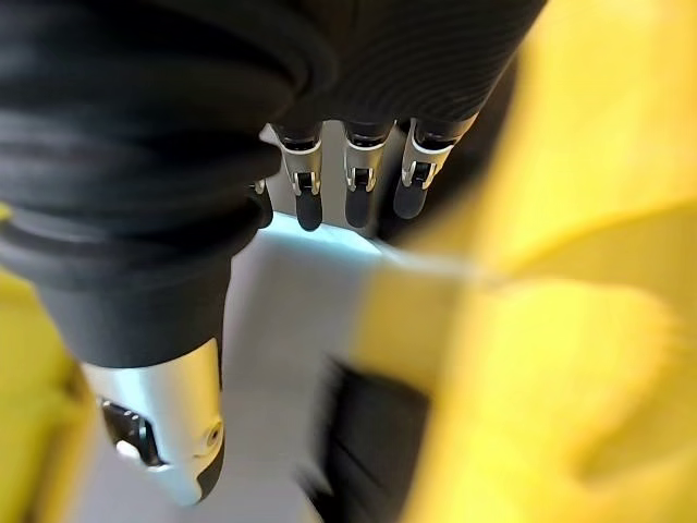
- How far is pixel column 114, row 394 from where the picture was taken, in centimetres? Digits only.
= 7.9
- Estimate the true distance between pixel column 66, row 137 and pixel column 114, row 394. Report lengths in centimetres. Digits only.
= 5.9
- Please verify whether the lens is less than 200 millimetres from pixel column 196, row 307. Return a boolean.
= true
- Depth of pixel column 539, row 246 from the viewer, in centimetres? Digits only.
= 22.3
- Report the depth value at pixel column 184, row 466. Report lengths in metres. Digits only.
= 0.097
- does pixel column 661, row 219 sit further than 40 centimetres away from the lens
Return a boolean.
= false
